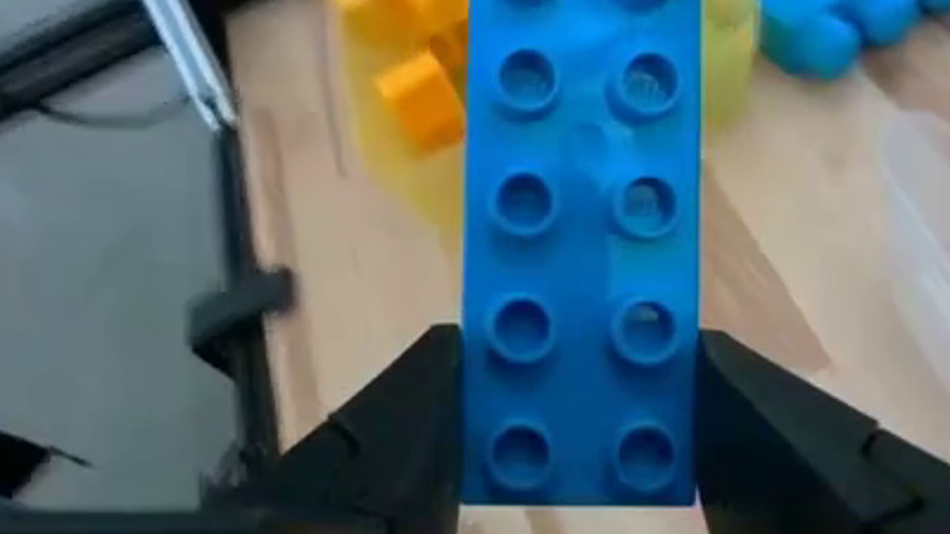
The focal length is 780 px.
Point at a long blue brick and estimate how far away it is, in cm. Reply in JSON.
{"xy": [583, 155], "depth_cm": 9.7}
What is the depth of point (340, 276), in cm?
39.6
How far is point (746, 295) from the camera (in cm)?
32.5
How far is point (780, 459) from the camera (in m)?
0.075
